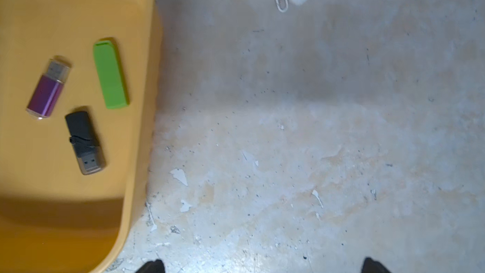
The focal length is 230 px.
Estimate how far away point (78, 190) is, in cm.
22.3
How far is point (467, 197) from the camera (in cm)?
27.6
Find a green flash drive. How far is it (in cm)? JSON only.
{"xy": [105, 53], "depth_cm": 21.8}
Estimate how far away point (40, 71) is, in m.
0.218
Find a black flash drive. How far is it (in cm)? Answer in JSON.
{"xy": [84, 142], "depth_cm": 21.3}
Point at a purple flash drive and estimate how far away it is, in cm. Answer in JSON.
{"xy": [52, 80], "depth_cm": 21.4}
